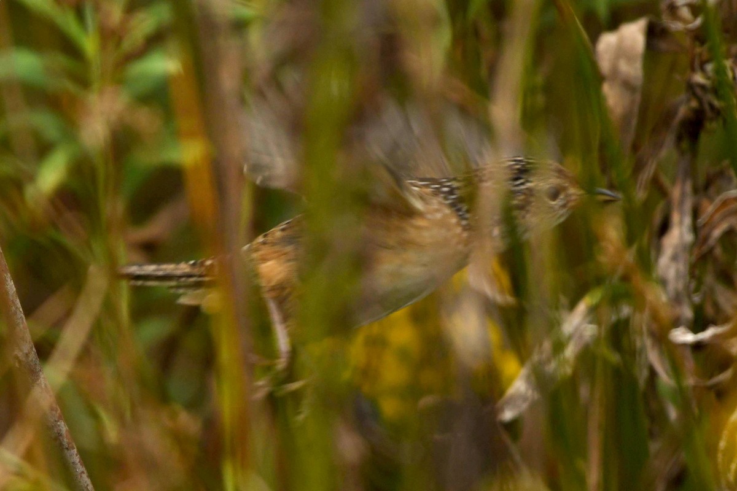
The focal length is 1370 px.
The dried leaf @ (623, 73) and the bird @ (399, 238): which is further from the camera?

The dried leaf is further.

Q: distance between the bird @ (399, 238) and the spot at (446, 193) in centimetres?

It's about 2.0 centimeters.

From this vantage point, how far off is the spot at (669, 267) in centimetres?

34.2 centimeters from the camera.

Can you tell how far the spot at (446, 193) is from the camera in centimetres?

Approximately 31.0 centimeters.

